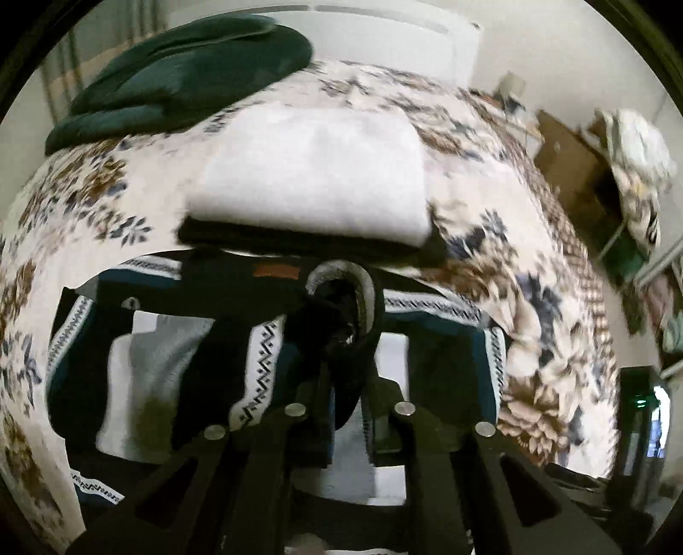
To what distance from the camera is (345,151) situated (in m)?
0.269

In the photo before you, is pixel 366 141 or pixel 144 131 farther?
pixel 144 131

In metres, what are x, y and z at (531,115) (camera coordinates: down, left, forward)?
(-1.151, -1.248, 1.105)

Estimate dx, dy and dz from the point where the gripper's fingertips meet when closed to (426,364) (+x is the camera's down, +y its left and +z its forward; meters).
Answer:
(0.034, -0.075, 0.091)

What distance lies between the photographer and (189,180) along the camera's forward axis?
0.350 m

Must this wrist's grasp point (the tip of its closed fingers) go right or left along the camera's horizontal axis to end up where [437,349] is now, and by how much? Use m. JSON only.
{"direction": "right", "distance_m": 0.089}

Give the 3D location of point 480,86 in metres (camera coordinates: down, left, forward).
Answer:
(-1.240, -0.838, 1.072)

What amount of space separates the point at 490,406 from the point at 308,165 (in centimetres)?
29.7

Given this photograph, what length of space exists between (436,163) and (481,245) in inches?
8.40

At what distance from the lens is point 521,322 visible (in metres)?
0.271

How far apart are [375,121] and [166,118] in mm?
484

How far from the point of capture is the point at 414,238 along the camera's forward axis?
0.858 ft

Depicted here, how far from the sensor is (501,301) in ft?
0.941

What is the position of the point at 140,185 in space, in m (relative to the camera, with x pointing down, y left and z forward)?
(-0.185, 0.364, 0.334)

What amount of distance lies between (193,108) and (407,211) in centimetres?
50.6

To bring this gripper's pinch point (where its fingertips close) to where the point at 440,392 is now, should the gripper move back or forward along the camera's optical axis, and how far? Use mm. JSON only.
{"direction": "forward", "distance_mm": 73}

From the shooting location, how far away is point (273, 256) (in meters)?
0.278

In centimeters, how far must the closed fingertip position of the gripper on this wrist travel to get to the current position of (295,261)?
16.6

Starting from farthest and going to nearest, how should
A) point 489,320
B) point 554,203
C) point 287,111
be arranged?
point 554,203
point 287,111
point 489,320

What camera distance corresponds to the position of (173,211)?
0.314 meters

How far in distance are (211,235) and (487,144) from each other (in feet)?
2.335

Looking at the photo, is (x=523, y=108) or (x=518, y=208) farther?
(x=523, y=108)

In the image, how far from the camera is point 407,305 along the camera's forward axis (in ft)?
0.850

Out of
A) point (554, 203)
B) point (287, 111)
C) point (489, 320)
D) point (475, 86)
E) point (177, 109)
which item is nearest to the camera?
point (489, 320)

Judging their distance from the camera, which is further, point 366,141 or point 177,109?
point 177,109

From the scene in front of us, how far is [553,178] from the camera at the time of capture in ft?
3.759

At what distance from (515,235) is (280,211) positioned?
0.364 metres
